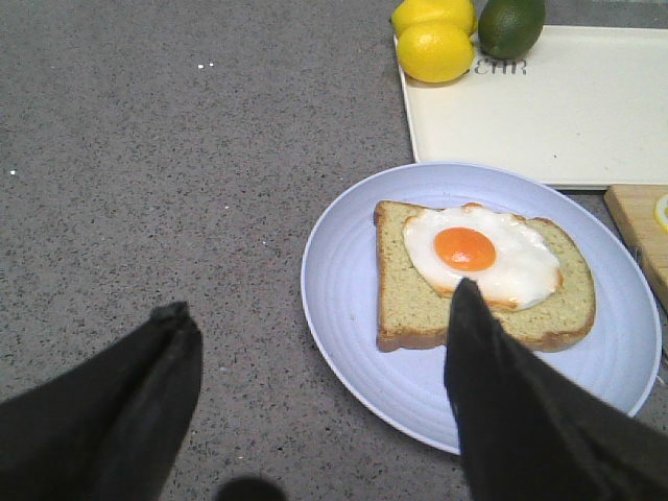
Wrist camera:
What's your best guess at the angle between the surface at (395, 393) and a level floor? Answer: Roughly 21 degrees
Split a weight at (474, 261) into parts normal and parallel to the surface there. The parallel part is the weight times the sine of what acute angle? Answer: Roughly 9 degrees
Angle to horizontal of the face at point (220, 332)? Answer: Roughly 0 degrees
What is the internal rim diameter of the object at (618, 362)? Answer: Roughly 209 mm
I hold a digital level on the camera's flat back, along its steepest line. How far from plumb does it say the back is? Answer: Roughly 51 degrees
